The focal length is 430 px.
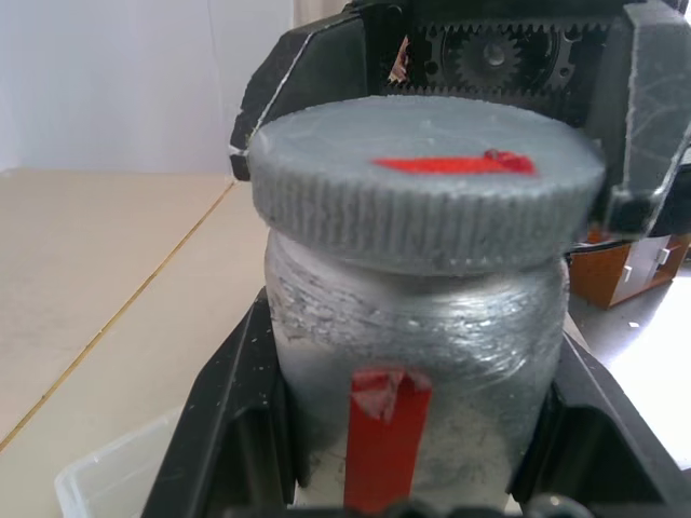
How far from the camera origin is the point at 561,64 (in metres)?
0.100

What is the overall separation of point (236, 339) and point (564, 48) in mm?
98

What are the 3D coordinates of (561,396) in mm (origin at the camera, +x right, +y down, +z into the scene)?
(31, 19, 60)

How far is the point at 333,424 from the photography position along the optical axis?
61mm

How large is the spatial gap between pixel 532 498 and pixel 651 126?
5.9 cm

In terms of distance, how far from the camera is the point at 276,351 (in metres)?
0.066

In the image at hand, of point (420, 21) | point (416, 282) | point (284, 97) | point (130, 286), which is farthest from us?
point (130, 286)

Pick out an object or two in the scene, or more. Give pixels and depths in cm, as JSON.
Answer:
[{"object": "jar", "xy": [416, 367], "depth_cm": 5.4}]

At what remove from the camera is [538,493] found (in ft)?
0.219

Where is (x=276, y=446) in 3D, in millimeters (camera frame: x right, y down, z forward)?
(-10, 27, 63)

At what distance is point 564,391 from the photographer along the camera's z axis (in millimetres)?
61

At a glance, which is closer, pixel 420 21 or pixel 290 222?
pixel 290 222

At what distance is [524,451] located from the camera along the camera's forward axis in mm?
65

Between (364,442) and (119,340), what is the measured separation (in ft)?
1.031

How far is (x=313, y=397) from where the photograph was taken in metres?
0.061

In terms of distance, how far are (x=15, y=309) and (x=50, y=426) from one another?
154mm

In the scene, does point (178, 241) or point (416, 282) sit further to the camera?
point (178, 241)

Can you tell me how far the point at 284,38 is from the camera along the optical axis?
86 mm
